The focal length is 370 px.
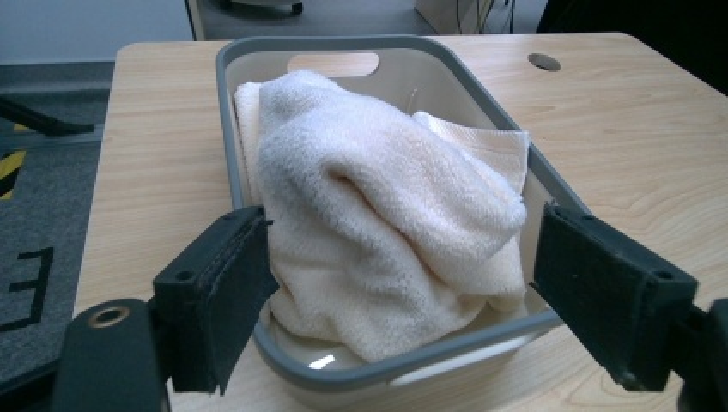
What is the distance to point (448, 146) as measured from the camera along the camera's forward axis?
18.7 cm

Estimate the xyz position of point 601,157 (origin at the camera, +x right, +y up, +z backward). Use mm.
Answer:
(260, 54, -406)

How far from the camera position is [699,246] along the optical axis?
33.8cm

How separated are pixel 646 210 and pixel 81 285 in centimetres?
47.5

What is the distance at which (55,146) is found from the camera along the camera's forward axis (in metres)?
1.098

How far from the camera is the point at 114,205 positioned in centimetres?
28.4

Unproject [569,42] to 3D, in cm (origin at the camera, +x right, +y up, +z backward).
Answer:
(33.0, 26.5, -59.6)

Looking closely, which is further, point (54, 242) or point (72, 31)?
point (72, 31)

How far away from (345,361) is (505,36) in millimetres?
552

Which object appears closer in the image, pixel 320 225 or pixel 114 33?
pixel 320 225

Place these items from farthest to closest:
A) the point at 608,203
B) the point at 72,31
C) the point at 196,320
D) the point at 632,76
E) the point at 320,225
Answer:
the point at 72,31 → the point at 632,76 → the point at 608,203 → the point at 320,225 → the point at 196,320

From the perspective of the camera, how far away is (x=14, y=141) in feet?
3.556

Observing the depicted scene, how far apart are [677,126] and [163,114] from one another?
0.602m

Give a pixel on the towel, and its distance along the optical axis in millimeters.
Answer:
(378, 213), 173 millimeters

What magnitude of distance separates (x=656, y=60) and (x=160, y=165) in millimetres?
731

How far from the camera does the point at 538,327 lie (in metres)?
0.170

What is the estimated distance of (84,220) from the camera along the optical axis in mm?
957

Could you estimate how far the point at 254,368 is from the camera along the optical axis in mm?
223
